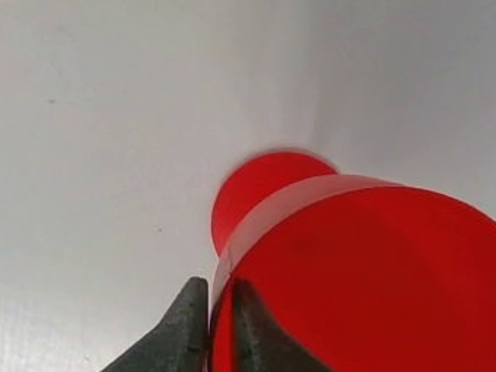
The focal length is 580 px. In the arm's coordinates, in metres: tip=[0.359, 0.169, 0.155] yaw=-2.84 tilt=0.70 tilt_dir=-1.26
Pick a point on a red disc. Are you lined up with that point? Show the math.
Red disc: at (398, 283)
Spot straight below the gripper: (222, 200)
Gap right in the image ≈ 0.046 m
Gap up in the image ≈ 0.001 m
Image right, in the arm's axes = (cos(yaw), sin(yaw)) = (cos(-2.84), sin(-2.84)) = (-0.955, -0.297)
Image up, in the arm's axes = (-sin(yaw), cos(yaw)) = (0.297, -0.955)
Move = gap right × image right + gap up × image up = 0.046 × (-0.955, -0.297) + 0.001 × (0.297, -0.955) = (-0.044, -0.015) m
Goal = tip + move = (0.359, 0.169) + (-0.044, -0.015) = (0.315, 0.154) m
Length of the move = √((-0.044)² + (-0.015)²) = 0.046 m
Lined up (within 0.02 m)? 0.046 ≥ 0.02, so no
